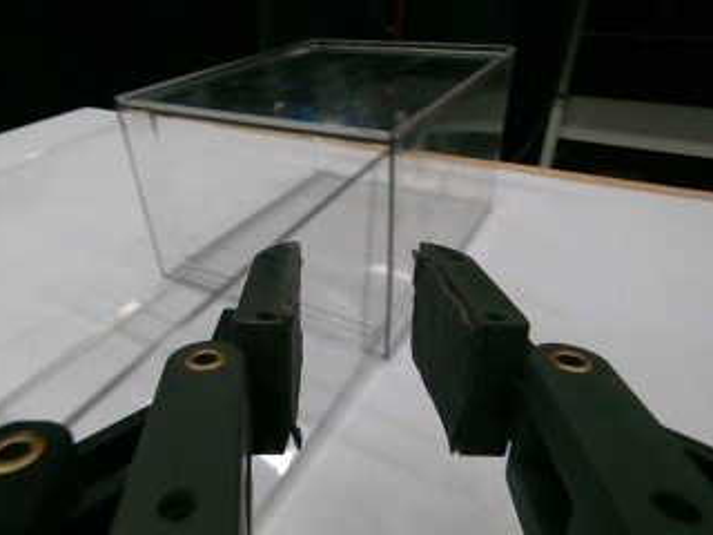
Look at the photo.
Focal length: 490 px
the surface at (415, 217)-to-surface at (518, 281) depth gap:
7.1 centimeters
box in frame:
yes
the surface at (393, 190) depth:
20.1 centimeters
